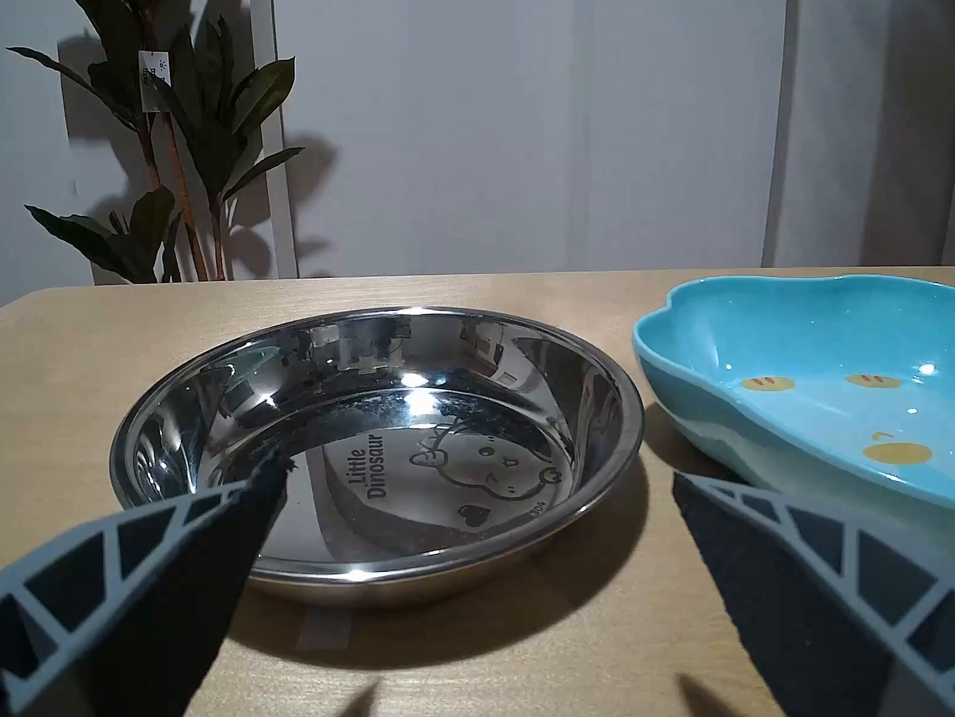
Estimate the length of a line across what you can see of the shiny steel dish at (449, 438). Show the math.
Physical size ≈ 17.1 cm
Opposite edges: (113, 486), (642, 427)
Size in pixels = √((642 − 113)² + (486 − 427)²) = 532 px
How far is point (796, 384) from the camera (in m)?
0.307
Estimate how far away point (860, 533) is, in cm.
7.6
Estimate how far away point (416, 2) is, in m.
1.453
